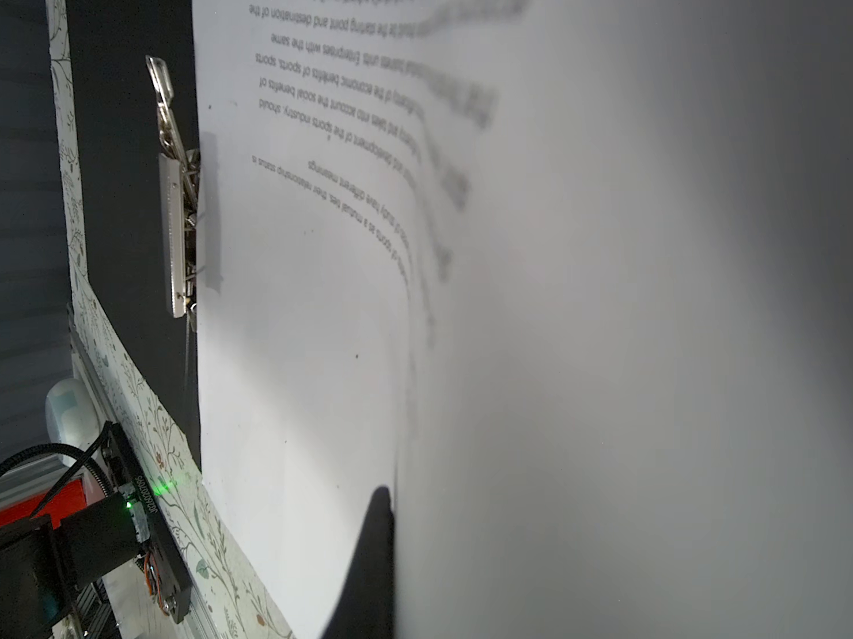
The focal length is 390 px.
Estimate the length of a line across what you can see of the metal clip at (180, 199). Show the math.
True size ≈ 12.1 cm
Edge pixels: (170, 80), (191, 328)
Size in the image = √((191 − 170)² + (328 − 80)²) = 249 px
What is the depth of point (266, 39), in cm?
13.0
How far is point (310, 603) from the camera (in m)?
0.19
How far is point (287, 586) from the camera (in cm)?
20.1
